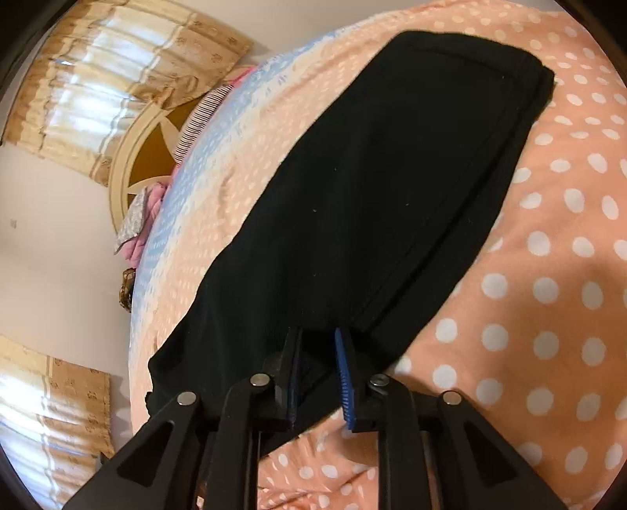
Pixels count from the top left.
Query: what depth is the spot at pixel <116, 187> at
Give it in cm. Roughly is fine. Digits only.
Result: 137
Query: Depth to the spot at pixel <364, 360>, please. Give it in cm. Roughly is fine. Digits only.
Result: 9
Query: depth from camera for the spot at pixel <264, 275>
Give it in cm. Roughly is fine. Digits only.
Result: 15
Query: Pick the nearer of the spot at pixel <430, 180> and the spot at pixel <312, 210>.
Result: spot at pixel <430, 180>
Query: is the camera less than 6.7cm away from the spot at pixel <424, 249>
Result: Nope
